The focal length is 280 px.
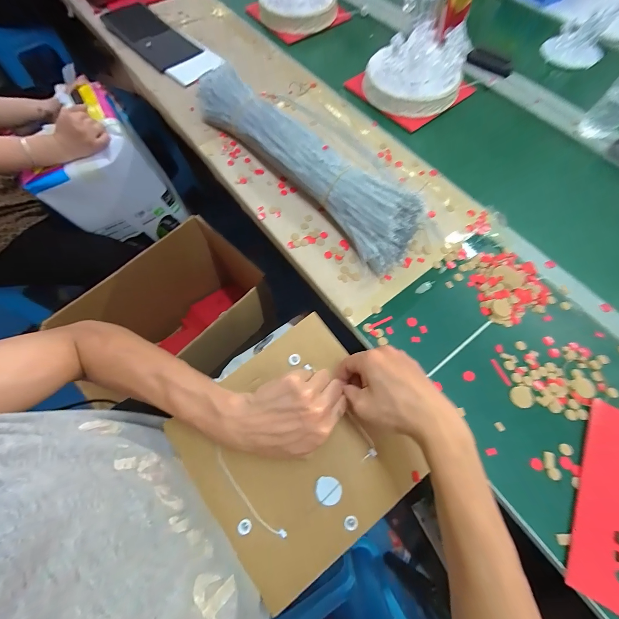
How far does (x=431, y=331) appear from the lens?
1.370 feet

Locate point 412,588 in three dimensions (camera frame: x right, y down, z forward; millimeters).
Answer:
(302, 814, 808)

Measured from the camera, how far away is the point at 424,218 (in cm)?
48.9

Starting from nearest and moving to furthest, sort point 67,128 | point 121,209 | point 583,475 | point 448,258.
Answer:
point 583,475, point 448,258, point 67,128, point 121,209

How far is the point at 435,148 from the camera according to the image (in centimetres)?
65.3

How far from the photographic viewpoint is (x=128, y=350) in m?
0.306

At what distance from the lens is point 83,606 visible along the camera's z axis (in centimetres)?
13.3

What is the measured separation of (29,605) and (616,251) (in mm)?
1045

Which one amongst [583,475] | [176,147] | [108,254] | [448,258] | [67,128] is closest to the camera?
[583,475]

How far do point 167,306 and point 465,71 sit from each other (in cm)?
118.1

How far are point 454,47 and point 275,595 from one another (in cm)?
88.1

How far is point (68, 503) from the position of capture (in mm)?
162

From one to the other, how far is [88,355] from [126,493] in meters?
0.160

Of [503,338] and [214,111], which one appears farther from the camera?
[214,111]

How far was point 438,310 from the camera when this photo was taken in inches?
16.96

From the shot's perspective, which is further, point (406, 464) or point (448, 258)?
point (448, 258)

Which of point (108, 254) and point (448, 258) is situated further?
point (108, 254)

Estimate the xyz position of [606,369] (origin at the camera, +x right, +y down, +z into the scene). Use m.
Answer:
(0.425, 0.086, 0.396)

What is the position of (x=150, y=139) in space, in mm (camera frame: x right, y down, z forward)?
(-681, -730, 1185)

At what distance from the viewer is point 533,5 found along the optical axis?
76.3 cm

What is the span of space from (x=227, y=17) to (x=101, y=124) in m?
0.428

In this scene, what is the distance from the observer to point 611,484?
0.339 m

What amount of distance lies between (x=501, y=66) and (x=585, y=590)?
961 mm
